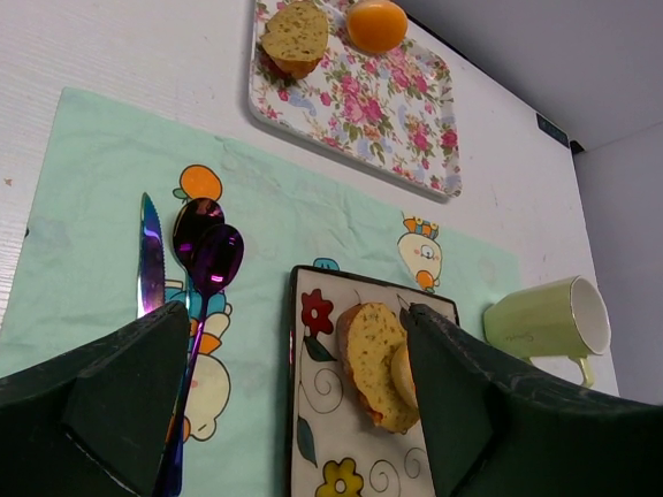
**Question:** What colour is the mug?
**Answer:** Pale green

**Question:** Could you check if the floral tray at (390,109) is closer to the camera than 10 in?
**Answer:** No

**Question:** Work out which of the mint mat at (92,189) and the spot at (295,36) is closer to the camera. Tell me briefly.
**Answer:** The mint mat is in front.

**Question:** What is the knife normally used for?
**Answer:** It is normally used for cutting or spreading food.

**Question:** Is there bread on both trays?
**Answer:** Yes, each tray has a piece of bread on it.

